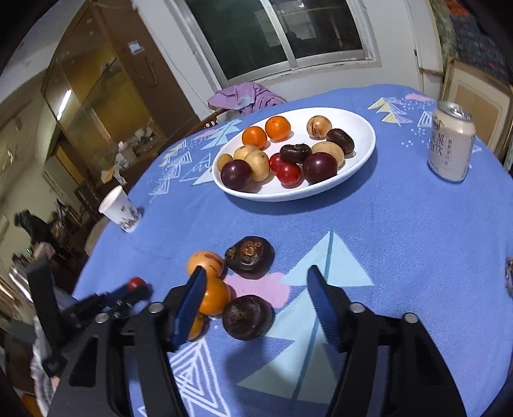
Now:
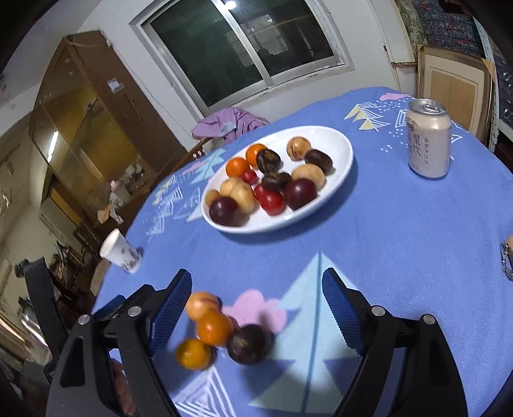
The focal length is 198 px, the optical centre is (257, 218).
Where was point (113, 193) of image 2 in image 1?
[120, 154]
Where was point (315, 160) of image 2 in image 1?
[337, 139]
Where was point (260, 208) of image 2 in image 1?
[274, 178]
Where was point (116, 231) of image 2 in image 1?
[119, 187]
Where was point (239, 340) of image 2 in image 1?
[236, 312]
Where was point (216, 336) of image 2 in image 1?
[212, 305]
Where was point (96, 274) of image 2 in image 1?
[92, 234]
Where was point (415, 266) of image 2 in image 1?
[425, 260]
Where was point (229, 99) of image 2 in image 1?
[250, 75]
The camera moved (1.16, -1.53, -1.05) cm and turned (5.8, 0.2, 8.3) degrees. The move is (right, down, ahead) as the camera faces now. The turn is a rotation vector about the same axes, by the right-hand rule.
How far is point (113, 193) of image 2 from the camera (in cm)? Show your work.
Match in image 1: (120, 154)
Lens distortion: too large to triangulate
Estimated depth ~ 116.8 cm
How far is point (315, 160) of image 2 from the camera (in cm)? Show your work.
Match in image 1: (337, 139)
Lens distortion: too large to triangulate
Estimated depth ~ 24.8 cm
